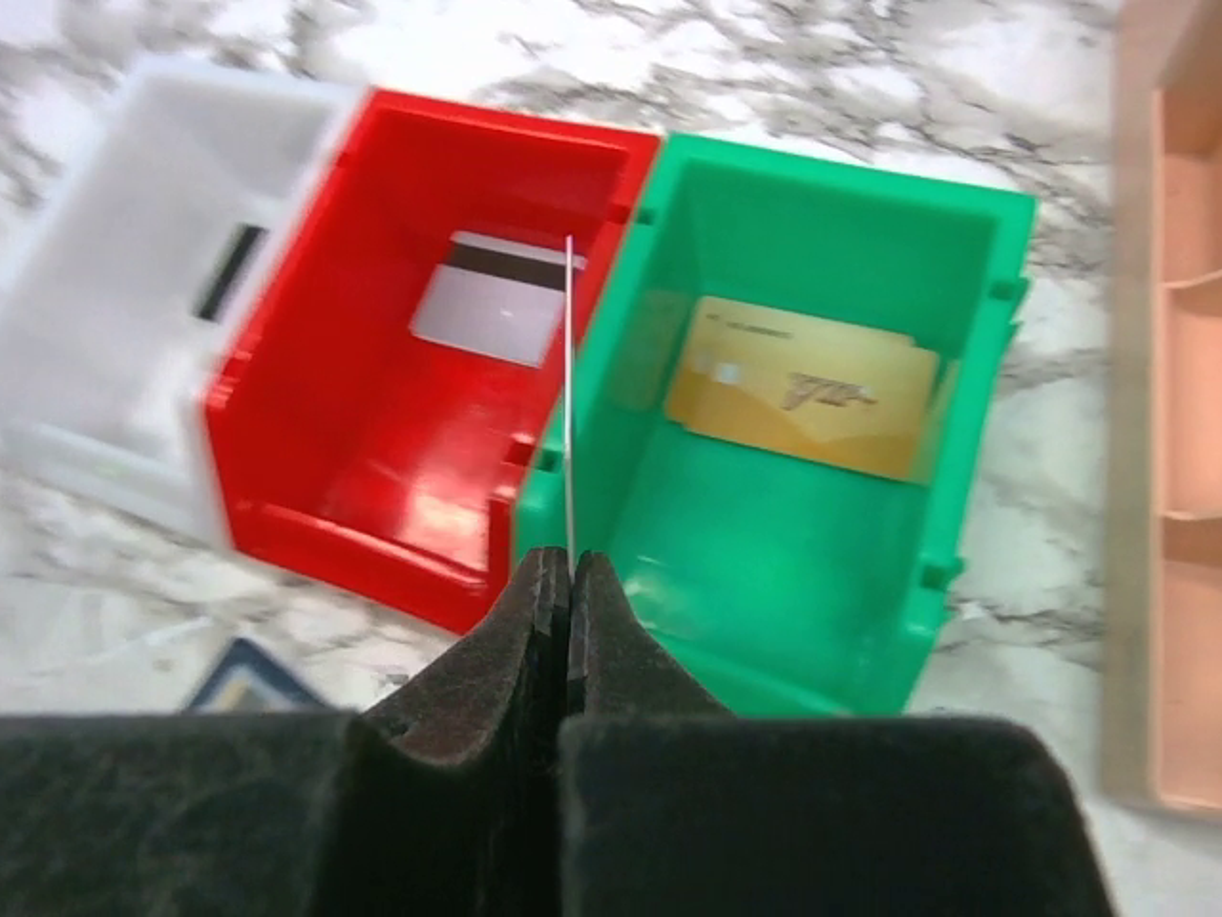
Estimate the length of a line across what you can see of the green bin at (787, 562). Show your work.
True size ≈ 11.6 cm
Edges: (574, 382), (972, 475)
Size in the image = √((972 − 574)² + (475 − 382)²) = 409 px
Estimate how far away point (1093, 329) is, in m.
0.311
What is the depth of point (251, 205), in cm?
40.9
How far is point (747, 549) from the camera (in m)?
0.304
